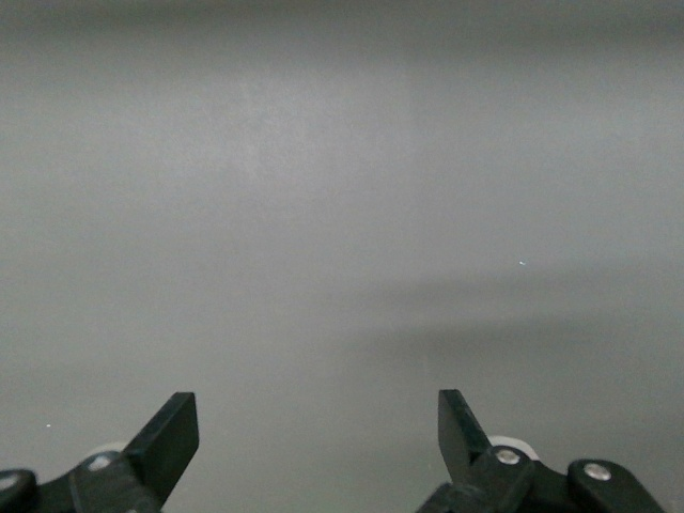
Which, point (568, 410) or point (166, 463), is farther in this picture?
point (568, 410)

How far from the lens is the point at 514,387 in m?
0.587

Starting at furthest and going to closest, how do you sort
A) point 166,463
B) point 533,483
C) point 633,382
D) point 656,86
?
point 633,382
point 656,86
point 166,463
point 533,483

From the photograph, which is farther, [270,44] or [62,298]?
[62,298]

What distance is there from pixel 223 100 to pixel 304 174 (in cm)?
14.1

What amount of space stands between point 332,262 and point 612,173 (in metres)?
0.386

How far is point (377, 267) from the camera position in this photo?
56.6 centimetres

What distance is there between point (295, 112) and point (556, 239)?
385 mm

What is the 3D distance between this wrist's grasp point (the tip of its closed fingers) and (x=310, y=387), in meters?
0.450

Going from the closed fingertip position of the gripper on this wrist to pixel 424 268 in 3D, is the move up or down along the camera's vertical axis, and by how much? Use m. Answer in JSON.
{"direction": "up", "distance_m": 0.052}

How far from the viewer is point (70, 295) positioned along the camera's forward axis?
58.6 centimetres

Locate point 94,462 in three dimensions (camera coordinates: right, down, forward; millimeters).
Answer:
(-64, 51, 105)

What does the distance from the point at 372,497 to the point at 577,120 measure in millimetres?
604

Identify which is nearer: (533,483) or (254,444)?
(533,483)

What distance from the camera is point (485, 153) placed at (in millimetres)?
538

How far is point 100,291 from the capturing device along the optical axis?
58.3 centimetres

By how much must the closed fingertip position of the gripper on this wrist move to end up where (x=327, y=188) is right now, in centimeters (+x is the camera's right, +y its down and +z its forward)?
(-1.3, -15.9, 38.7)

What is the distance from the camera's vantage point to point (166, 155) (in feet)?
1.808

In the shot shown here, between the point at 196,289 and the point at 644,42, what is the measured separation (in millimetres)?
662

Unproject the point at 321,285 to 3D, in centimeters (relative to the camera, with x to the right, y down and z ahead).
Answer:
(-3.3, 3.4, 57.2)

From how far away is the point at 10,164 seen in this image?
0.559 metres

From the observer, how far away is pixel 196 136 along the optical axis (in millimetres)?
546

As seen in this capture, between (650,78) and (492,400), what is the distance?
1.538 ft

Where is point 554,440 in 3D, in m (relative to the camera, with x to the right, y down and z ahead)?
(0.304, 0.262, 0.598)

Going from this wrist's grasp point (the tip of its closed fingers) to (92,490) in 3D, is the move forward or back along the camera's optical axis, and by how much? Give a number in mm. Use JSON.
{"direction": "back", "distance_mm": 70}

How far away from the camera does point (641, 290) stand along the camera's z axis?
22.03 inches

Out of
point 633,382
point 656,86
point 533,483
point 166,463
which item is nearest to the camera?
point 533,483
